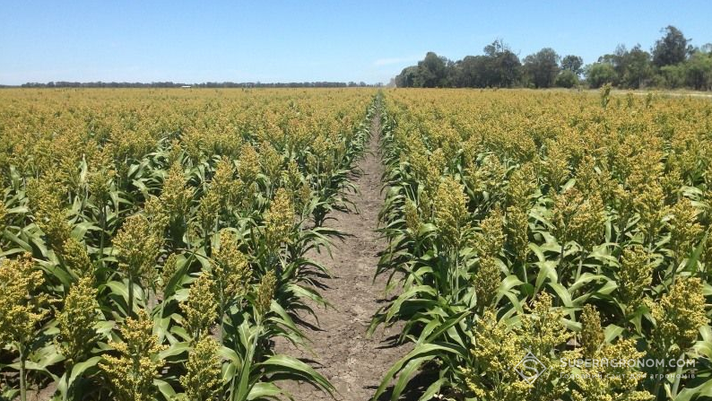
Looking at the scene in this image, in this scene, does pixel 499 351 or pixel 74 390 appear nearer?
pixel 499 351

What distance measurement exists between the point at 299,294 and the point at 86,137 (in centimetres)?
931

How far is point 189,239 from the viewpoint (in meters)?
4.88

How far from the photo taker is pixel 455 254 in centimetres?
455

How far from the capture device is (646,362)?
3093 millimetres

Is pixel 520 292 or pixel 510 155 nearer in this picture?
pixel 520 292

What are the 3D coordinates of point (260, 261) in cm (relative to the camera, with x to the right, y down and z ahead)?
(-105, 67, 514)

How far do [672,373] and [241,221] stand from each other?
4.59 metres

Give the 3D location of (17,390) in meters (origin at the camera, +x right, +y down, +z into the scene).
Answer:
(-2.38, 1.33, 3.29)

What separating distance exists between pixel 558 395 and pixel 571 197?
98.4 inches

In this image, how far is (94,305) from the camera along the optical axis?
2590mm

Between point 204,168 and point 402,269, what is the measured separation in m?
4.62

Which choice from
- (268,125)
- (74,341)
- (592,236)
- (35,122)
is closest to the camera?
(74,341)

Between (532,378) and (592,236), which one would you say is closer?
(532,378)

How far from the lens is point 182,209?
16.0 ft

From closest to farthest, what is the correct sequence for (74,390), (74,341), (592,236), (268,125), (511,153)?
(74,341)
(74,390)
(592,236)
(511,153)
(268,125)

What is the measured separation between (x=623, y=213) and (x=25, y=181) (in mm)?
8317

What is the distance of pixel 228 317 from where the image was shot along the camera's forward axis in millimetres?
4087

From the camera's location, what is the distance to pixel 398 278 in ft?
22.8

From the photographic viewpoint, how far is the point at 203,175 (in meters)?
8.55

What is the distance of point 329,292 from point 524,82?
256 feet

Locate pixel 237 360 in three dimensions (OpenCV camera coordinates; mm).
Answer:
(-865, 1163, 3417)

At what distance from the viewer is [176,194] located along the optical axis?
15.6ft
